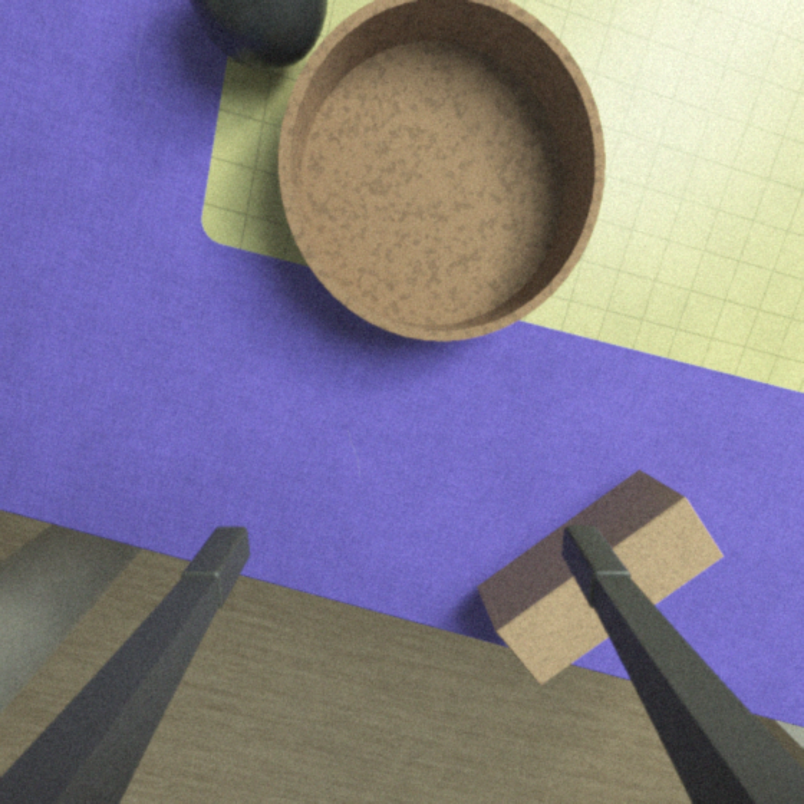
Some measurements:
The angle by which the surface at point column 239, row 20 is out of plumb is 40°.
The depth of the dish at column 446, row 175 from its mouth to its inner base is 1.2 inches.
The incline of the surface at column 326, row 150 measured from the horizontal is 0°.
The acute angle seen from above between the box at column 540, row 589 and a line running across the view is 37°.
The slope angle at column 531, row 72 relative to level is 87°.
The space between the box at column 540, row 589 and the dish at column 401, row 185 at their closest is 4.9 inches.
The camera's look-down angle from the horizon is 77°.
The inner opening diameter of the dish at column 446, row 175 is 5.4 inches.
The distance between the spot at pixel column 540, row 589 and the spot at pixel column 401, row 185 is 8.8 inches.
